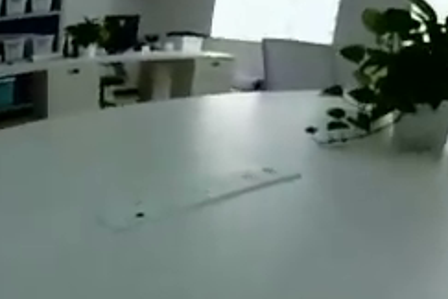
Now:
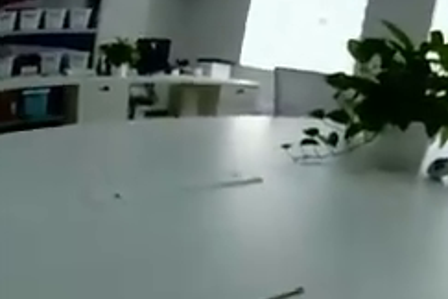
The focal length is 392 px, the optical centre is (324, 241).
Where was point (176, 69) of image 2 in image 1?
[145, 45]
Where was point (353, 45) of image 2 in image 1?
[371, 17]
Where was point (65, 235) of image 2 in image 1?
[86, 285]
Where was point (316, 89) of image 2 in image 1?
[298, 59]
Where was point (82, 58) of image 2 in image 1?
[46, 41]
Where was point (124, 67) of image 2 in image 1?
[92, 47]
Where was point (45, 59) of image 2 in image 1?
[8, 47]
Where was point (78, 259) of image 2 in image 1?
out of view
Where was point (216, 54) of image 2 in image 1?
[186, 27]
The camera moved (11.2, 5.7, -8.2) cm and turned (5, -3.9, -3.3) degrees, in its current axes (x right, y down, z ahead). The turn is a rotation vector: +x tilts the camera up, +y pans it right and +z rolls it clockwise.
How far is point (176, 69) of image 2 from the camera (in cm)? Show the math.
Same point in image 1: (145, 45)
Lens distortion: too large to triangulate
Depth ~ 331.0 cm
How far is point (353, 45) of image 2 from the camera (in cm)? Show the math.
Same point in image 1: (371, 17)
Lens distortion: too large to triangulate
Depth ~ 89.3 cm
